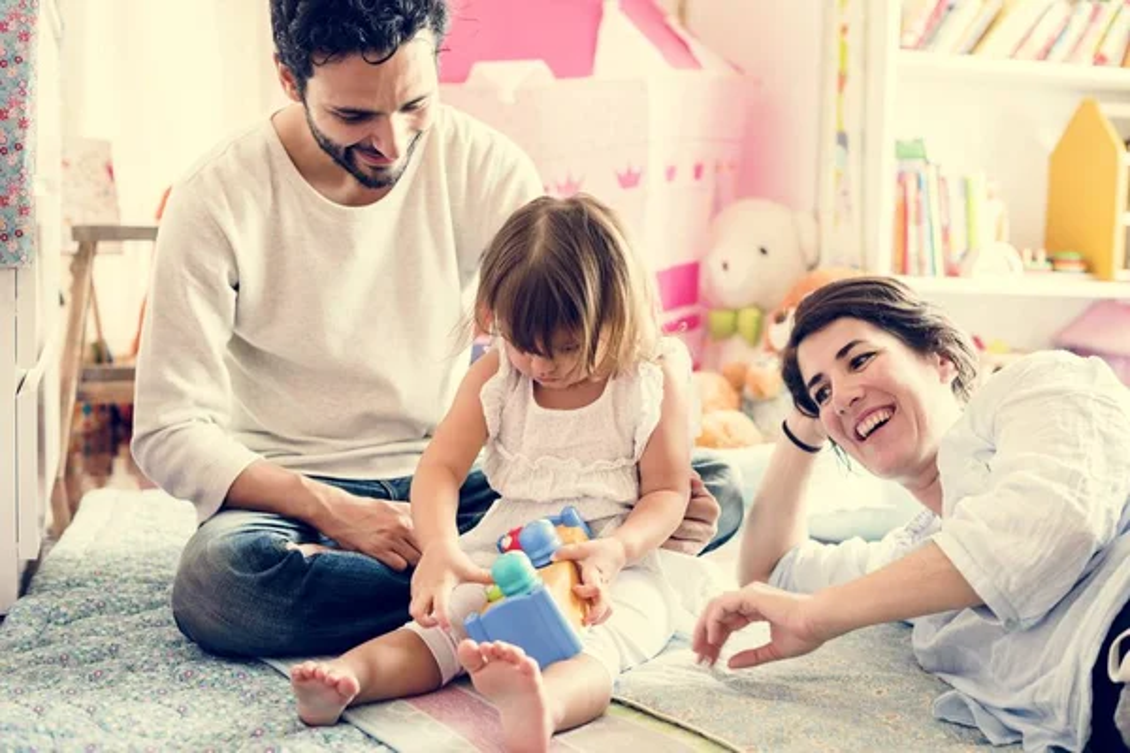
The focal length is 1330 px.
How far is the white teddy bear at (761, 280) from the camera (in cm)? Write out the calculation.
Edges: (748, 198), (748, 359)
True size ≈ 35.4 cm
Apparent size = 359 - 198 = 161 px
Distance = focal length * true size / apparent size = 1330 * 35.4 / 161 = 292.4 cm
